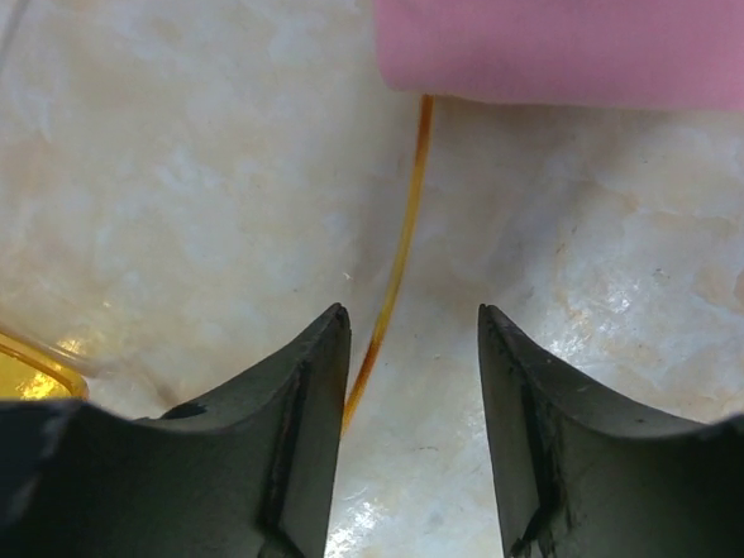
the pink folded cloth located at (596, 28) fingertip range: 3.6 in
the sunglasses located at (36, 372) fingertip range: 5.7 in
